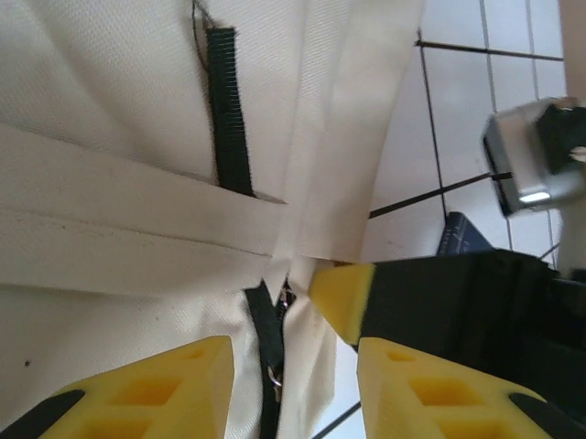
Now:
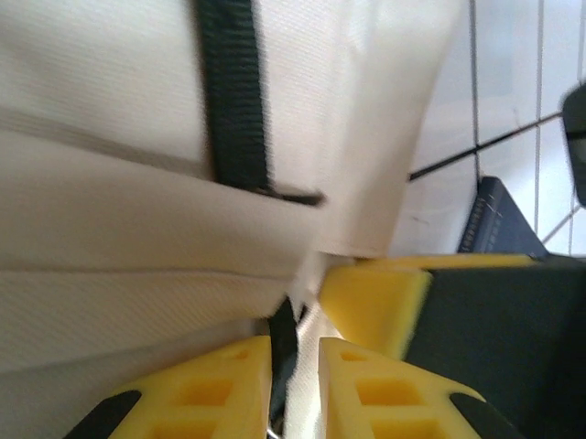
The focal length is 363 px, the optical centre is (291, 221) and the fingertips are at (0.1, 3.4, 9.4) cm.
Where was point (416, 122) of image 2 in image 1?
[374, 165]
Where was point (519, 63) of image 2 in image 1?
[475, 119]
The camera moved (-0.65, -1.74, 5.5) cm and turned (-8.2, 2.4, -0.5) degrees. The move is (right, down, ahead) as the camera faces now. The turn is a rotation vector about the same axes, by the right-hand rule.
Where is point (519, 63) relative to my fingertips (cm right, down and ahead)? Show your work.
In image 1: (475, 119)
Lens distortion: small
Corrected for the turn = (475, 119) rotated by (8.2, -2.4, 0.5) degrees = (466, 65)
Disparity in x = 466 - 519 = -53 px
Pixels from centre = 466 - 291 = 175 px
Depth = (focal length * move right - pixels from centre * move ahead) / disparity = (363 * (-0.65) - 175 * 5.5) / (-53) = (-235.95 - 962.5) / (-53) = -1198.45 / (-53) = 22.6 cm
Right of the camera ~ 14.4 cm
Down from the camera ~ -10.0 cm
Offset = (right, down, depth) - fingertips = (14.4, -10.0, 22.6) - (0.1, 3.4, 9.4) = (14.3, -13.4, 13.2) cm
Between the fingers? no
